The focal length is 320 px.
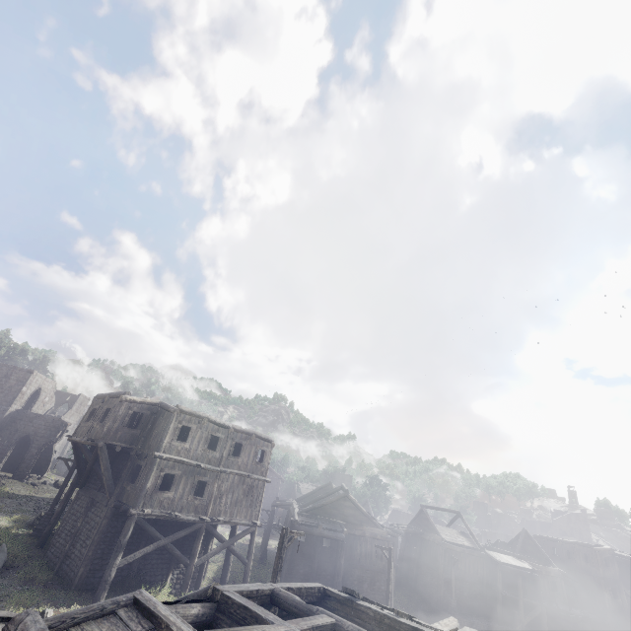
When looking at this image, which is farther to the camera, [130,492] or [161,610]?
[130,492]

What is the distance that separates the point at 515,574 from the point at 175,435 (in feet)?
125

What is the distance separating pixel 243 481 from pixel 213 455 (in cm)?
335

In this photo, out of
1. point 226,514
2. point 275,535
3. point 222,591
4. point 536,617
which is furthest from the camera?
point 275,535

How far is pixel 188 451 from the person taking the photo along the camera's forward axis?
19.9m

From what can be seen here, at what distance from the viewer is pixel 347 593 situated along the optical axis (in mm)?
10711

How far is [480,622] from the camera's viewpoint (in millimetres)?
30328

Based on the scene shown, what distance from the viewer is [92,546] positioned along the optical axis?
16.8 m

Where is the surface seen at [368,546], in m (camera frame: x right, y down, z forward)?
(4.90, 21.48, 29.31)

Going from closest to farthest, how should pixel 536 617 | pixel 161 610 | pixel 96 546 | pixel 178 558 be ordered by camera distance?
pixel 161 610, pixel 96 546, pixel 178 558, pixel 536 617

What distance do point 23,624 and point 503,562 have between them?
149 feet

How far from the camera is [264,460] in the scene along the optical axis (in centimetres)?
2436

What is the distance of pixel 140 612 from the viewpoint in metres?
6.73

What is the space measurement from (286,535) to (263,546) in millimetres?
27414

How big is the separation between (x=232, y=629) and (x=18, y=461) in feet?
157

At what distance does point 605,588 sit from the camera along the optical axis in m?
35.3

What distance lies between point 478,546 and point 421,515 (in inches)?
269

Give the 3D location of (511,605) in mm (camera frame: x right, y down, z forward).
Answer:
(20819, 30888, 33562)

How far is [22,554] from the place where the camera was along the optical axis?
18.7 m

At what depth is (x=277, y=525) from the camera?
4038 centimetres

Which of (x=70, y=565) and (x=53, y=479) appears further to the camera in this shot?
(x=53, y=479)

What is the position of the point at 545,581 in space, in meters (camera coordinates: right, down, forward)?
(25.81, 29.79, 35.38)
